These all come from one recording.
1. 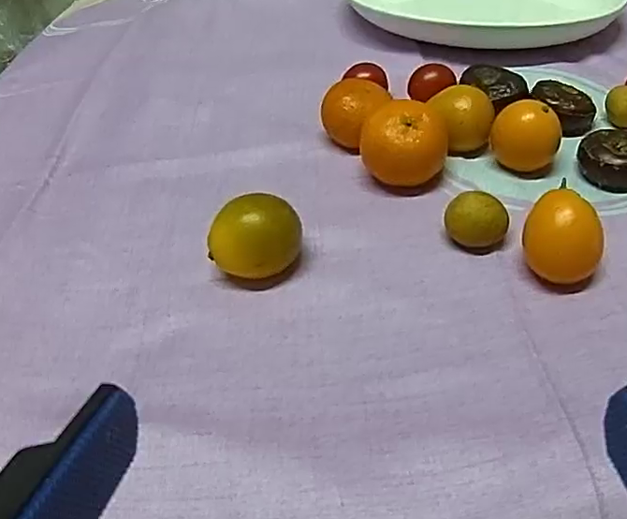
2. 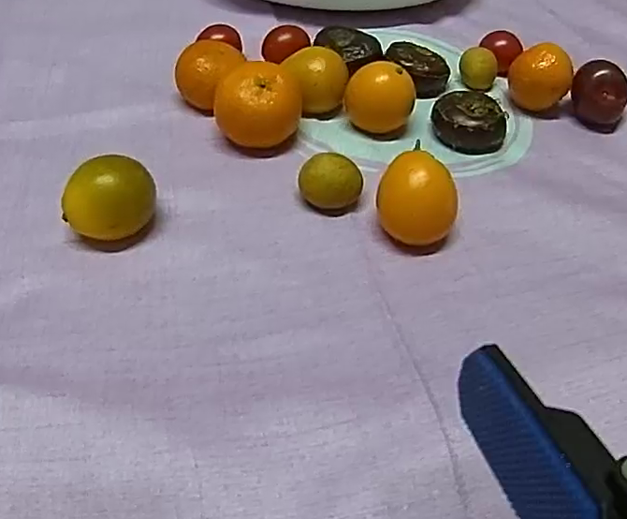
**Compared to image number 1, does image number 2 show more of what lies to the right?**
yes

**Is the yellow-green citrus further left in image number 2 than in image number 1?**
yes

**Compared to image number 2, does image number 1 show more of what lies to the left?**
yes

